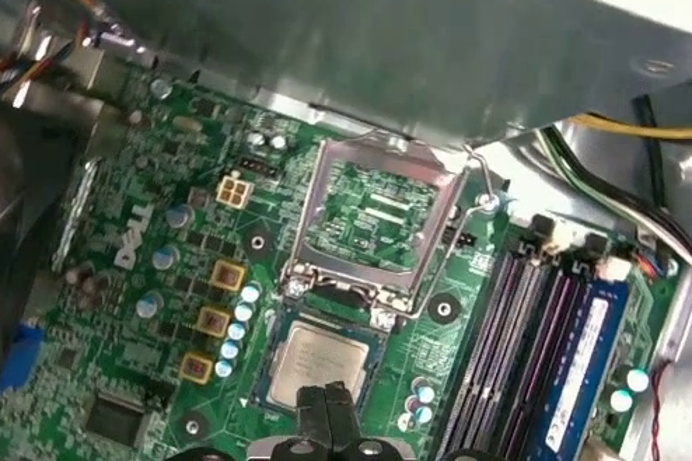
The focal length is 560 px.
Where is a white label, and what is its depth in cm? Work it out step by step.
Pixel: (587, 345)
Edge pixels: (550, 448), (602, 300)
Span in the image = √((602 - 550)² + (448 - 300)²) = 157 px
True span ≈ 5.3 cm
Distance from the camera = focal length · true span / span in the image = 560 · 5.3 / 157 = 18.9 cm
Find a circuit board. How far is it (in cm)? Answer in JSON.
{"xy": [167, 343], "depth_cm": 21.3}
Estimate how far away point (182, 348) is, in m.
0.212
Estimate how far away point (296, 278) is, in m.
0.210
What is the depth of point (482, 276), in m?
0.210
